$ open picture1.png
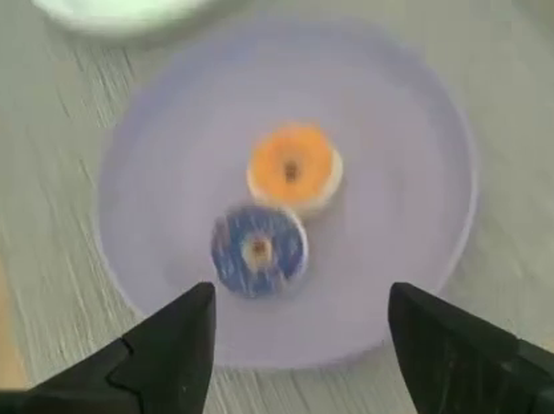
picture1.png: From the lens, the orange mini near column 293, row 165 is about 22 centimetres away.
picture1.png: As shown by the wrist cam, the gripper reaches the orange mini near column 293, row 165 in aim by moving up.
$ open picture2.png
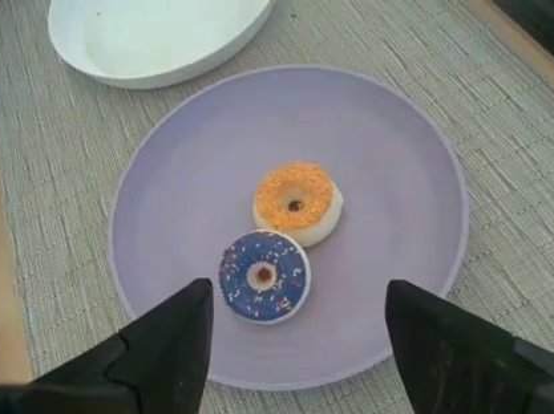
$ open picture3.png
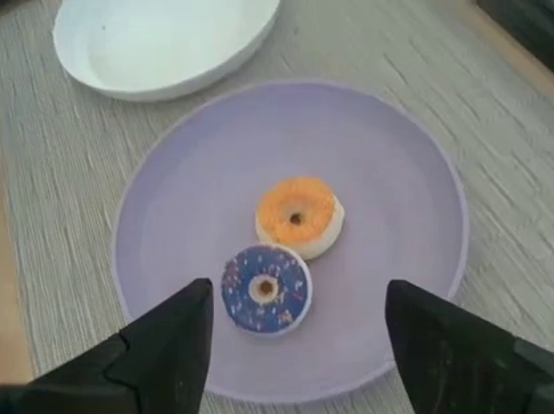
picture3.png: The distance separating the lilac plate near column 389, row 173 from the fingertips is 18 centimetres.
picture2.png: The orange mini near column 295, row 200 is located 14 centimetres from the end effector's fingertips.
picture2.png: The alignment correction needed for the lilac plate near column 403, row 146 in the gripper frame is 8 centimetres right and 2 centimetres up.
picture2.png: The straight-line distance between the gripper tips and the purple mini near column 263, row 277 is 12 centimetres.
